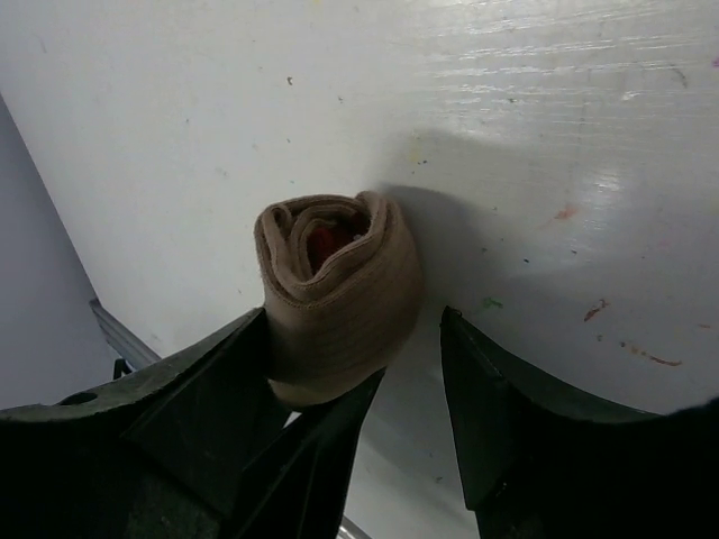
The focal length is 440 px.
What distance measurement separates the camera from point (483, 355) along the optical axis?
102mm

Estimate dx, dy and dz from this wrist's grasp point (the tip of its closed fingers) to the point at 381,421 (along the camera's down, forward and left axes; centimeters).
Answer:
(5.7, 6.5, -1.2)

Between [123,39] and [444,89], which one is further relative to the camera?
[123,39]

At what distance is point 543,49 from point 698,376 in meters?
0.08

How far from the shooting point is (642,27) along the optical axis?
8.3 centimetres

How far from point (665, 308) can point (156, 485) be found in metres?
0.11

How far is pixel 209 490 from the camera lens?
9.7 centimetres

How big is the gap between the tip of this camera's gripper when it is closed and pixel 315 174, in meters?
0.06

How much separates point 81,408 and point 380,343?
0.08 meters

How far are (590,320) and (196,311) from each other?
0.29 metres

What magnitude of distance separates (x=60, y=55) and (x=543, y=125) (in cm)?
33.6

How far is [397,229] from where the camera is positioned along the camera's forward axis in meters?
0.13

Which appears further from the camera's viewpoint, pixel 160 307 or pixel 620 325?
pixel 160 307

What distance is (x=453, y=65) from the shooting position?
11.1 centimetres

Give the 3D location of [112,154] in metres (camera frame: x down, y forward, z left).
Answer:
(-0.080, 0.312, 0.182)

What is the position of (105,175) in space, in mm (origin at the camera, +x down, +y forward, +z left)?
(-72, 345, 208)

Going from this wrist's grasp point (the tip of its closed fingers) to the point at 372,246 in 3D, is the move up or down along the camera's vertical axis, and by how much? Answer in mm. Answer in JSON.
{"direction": "up", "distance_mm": 24}

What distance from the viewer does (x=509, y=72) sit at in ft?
0.34

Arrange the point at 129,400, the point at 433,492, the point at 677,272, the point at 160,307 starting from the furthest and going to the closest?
1. the point at 160,307
2. the point at 433,492
3. the point at 677,272
4. the point at 129,400

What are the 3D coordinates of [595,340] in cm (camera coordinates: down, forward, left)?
(2.0, 11.7, -6.1)

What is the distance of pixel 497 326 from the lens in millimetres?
139

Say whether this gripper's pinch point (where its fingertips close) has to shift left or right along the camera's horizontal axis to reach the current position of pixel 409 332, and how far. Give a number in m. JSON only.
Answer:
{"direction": "right", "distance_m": 0.018}

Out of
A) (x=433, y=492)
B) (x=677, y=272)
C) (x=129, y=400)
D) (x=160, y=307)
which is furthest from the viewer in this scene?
(x=160, y=307)

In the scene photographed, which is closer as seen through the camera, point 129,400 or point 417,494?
point 129,400

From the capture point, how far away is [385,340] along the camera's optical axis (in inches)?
5.04

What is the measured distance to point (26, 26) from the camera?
1.045 ft

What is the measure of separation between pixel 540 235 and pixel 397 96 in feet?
0.18
